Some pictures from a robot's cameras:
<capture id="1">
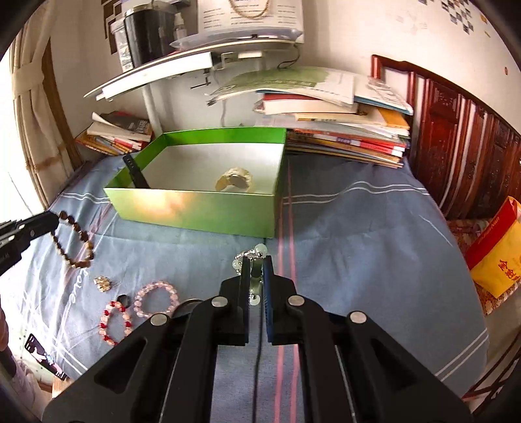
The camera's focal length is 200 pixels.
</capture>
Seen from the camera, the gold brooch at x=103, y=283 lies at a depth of 20 cm.
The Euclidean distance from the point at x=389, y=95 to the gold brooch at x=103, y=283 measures 55 cm.
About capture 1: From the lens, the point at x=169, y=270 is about 23 cm away.
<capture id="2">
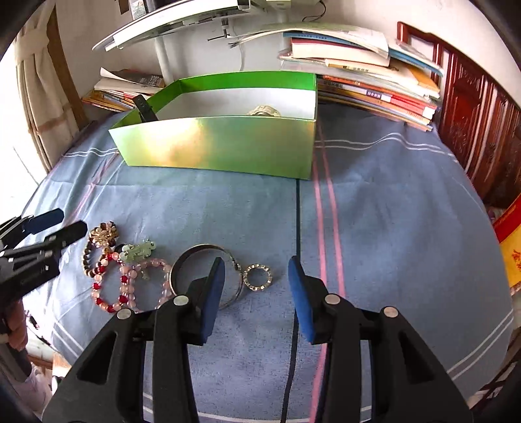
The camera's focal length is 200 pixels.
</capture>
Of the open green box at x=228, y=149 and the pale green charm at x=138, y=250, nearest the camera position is the pale green charm.
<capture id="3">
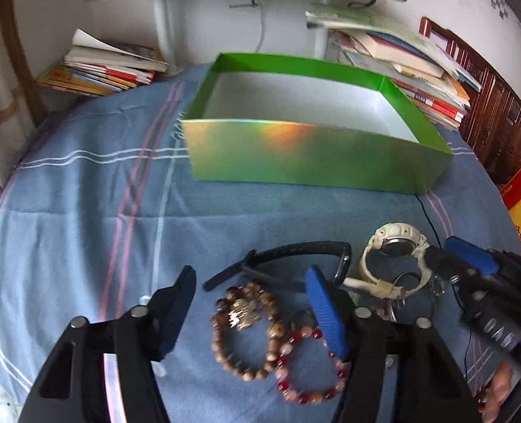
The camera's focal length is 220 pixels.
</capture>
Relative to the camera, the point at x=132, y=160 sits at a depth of 23 cm.
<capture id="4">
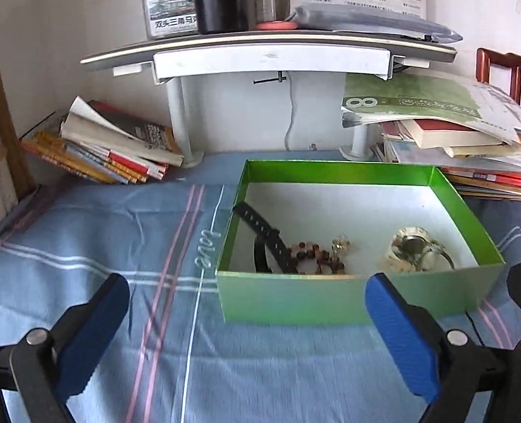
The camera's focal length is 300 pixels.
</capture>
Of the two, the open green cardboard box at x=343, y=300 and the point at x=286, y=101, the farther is the point at x=286, y=101.
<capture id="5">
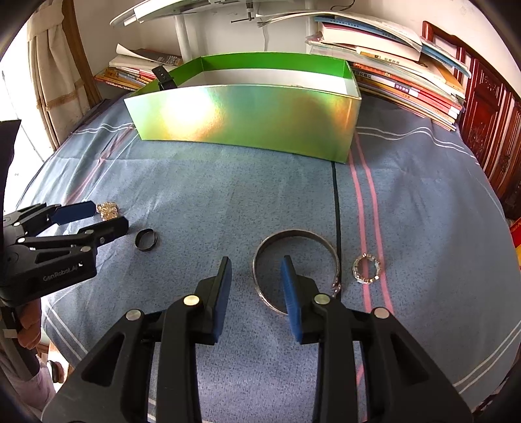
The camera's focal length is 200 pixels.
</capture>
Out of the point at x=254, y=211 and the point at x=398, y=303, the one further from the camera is the point at x=254, y=211.
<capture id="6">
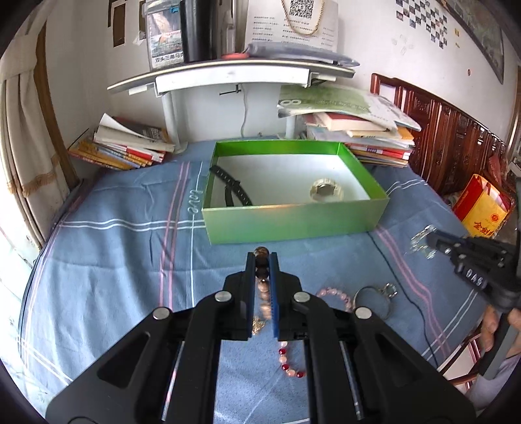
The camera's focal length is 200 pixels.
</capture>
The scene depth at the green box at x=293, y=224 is 27 cm.
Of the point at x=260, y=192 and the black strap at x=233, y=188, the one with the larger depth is the point at x=260, y=192.
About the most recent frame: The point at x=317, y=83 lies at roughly 46 cm from the camera.
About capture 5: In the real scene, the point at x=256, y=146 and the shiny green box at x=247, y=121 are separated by 3 cm, point to point.
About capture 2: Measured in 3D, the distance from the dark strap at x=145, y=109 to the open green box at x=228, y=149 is 16 cm.
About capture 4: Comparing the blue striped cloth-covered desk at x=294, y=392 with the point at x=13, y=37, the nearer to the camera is the blue striped cloth-covered desk at x=294, y=392.
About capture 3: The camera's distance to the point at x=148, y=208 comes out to 19 cm.
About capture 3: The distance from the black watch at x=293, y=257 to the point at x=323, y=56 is 47 cm.
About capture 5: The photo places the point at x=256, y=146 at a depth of 20 cm.
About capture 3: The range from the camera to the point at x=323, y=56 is 40 cm.
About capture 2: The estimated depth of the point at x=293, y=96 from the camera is 31 cm.
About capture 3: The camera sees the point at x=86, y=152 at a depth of 23 cm.
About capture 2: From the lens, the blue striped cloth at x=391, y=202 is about 18 cm away.
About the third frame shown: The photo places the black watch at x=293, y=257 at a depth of 18 cm.
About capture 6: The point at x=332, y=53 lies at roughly 29 cm from the camera.
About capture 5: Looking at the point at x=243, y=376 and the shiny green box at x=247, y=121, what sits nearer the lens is the point at x=243, y=376.
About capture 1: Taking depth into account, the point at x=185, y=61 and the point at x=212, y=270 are 31 cm apart.
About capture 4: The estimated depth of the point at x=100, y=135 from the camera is 42 cm.
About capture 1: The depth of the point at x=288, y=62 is 38 cm.
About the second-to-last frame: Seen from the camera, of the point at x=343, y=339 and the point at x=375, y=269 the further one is the point at x=375, y=269.
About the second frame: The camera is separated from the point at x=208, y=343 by 12 cm.
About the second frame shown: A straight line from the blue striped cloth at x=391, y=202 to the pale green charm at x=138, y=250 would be 26 cm long.
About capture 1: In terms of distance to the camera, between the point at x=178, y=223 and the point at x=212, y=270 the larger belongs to the point at x=178, y=223.
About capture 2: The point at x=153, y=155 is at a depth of 23 cm.
